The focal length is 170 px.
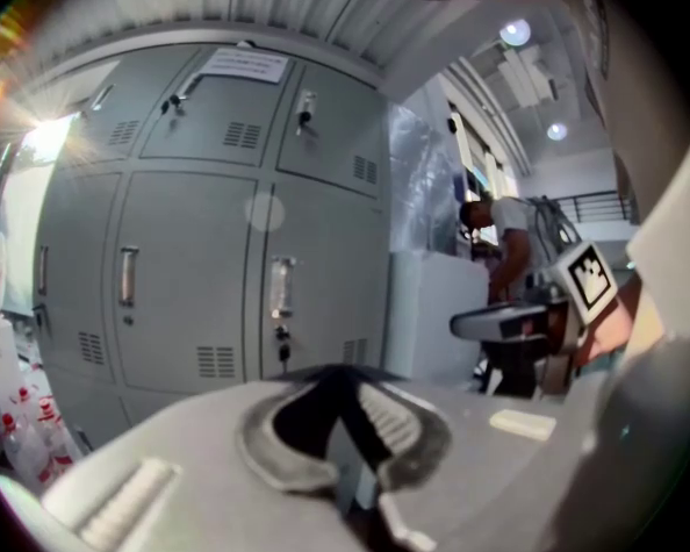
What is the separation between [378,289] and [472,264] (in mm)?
406

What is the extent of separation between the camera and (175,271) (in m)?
0.227

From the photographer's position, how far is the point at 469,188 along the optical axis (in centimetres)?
244.0

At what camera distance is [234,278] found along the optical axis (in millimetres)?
276

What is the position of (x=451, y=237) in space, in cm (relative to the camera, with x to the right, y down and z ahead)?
(46.3, -16.8, 69.4)

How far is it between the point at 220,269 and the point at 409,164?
68.9 centimetres

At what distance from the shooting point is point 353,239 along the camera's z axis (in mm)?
391

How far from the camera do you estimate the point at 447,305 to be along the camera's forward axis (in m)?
0.477

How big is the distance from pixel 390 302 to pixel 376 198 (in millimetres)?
282

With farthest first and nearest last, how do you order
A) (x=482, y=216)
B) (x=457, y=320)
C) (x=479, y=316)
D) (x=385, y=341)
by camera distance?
(x=482, y=216) > (x=385, y=341) > (x=457, y=320) > (x=479, y=316)

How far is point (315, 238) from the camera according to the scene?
348 mm

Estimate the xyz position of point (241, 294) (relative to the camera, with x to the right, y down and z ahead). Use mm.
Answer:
(-185, 33, 282)

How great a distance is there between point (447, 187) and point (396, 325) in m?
0.680

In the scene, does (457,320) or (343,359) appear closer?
(457,320)

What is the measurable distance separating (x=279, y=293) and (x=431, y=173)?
74.8 cm

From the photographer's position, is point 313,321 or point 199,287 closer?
point 199,287

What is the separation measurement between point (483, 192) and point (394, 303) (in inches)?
143.91

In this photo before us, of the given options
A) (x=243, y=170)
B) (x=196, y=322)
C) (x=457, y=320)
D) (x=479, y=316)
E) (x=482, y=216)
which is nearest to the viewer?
(x=479, y=316)

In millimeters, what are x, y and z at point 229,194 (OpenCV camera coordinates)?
(-210, -150, 268)

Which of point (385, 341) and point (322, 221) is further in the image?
point (385, 341)

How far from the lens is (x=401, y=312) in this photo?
44.9 cm

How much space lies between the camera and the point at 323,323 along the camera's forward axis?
0.357 meters

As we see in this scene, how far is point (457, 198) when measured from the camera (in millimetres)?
1472
